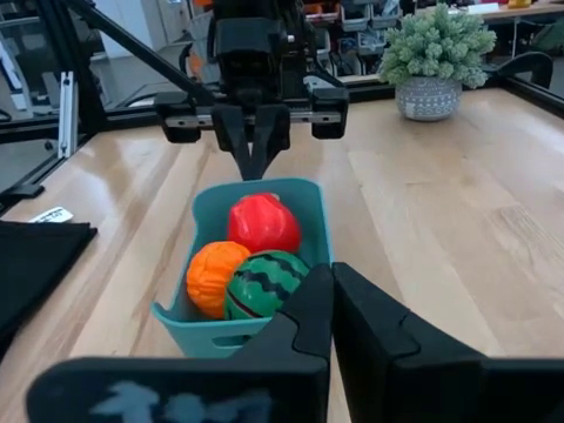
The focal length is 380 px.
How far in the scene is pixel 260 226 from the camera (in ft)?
0.93

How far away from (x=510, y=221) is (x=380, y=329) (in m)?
0.32

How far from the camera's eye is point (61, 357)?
0.26 meters

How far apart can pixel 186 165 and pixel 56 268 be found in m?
0.23

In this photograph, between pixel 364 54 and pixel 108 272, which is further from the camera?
pixel 364 54

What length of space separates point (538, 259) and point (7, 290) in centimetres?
41.4

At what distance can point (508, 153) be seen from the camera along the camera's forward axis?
434mm

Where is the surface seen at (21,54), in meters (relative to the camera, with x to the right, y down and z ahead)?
(-1.850, -1.116, 2.739)

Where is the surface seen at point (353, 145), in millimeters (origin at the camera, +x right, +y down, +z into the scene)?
(95, -88, 506)

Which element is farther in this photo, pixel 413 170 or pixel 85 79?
pixel 85 79

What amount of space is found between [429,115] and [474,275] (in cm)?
31.9

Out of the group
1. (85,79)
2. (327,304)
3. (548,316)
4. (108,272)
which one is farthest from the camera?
(85,79)

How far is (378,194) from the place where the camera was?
0.39 meters

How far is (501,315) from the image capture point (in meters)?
0.24

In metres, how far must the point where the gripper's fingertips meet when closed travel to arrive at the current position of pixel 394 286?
0.19

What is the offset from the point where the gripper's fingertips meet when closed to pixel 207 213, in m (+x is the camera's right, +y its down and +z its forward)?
(-0.076, -0.017, 0.214)

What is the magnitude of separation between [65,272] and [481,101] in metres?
0.61

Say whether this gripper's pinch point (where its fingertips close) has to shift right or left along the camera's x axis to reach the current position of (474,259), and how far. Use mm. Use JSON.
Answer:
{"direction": "right", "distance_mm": 136}

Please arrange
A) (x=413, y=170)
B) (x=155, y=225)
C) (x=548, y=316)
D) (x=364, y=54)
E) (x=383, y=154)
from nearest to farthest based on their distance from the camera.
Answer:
(x=548, y=316)
(x=155, y=225)
(x=413, y=170)
(x=383, y=154)
(x=364, y=54)

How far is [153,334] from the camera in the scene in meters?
0.27

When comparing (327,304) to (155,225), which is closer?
(327,304)

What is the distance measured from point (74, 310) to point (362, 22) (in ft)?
6.60

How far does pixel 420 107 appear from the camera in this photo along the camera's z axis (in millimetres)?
527

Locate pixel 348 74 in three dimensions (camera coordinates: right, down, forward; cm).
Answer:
(37.6, -77.2, 213.8)

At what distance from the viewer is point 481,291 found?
26.2 centimetres

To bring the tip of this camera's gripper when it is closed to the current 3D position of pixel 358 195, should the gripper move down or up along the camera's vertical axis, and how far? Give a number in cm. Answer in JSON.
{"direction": "up", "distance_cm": 3.5}

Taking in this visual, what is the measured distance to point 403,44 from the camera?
50.2cm
